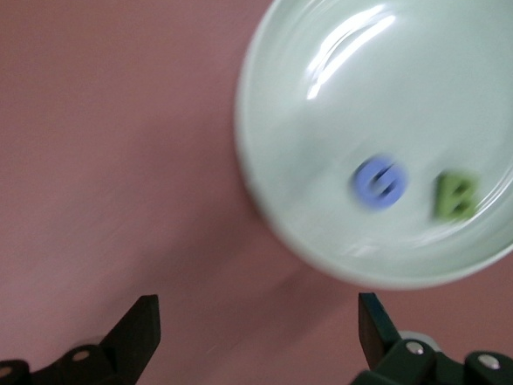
(1) What advance is still needed to bring the fingertips level with the mint green plate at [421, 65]? Tell me briefly.
Solution: 5.0 cm from the fingertips.
(2) Up-down offset from the TCP line to the mint green plate, per the wrist camera? Tell me briefly.
Solution: Nudge it 12.1 cm up.
(3) In the left-right direction, how far is the mint green plate from the fingers? Tell me briefly.
Solution: My estimate is 9.5 cm to the right.
